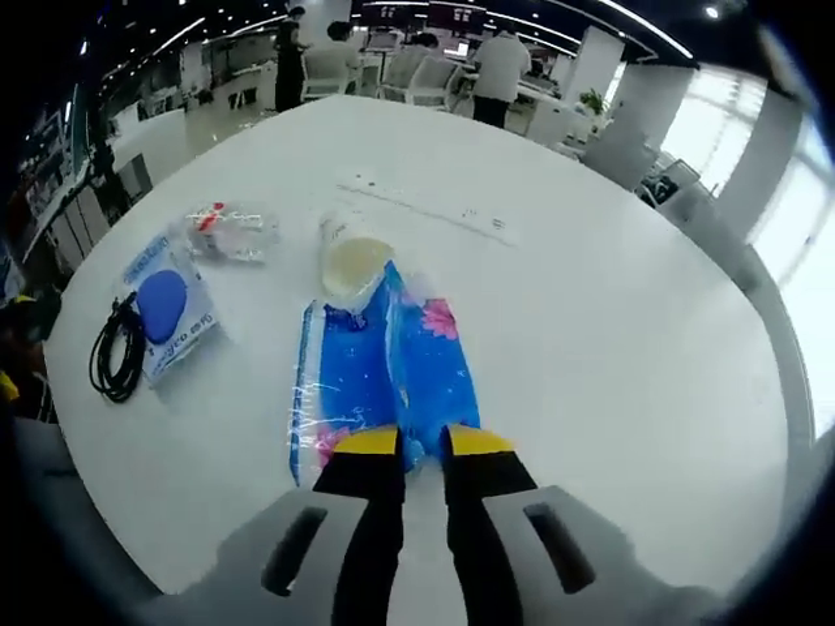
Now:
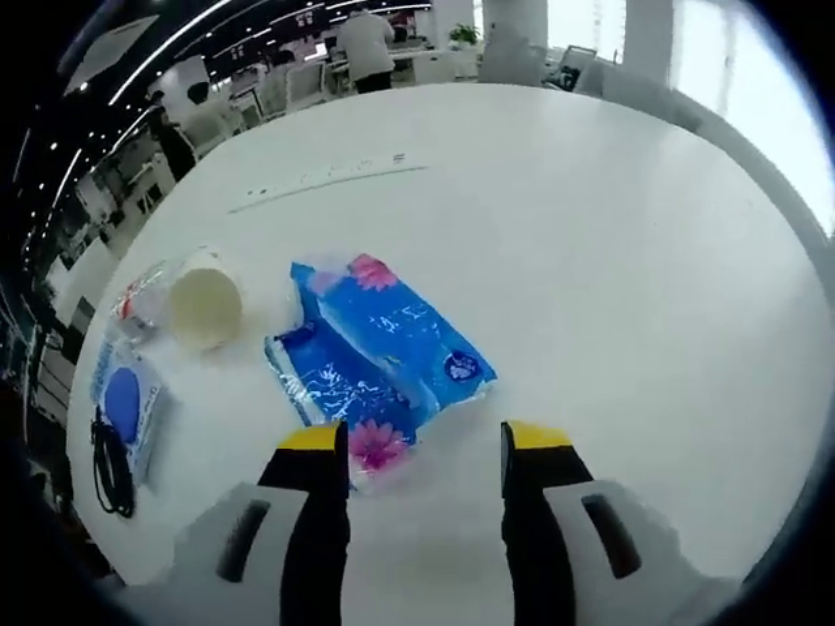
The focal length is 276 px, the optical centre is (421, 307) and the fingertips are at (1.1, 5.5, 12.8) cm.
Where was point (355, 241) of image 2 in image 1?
[442, 283]
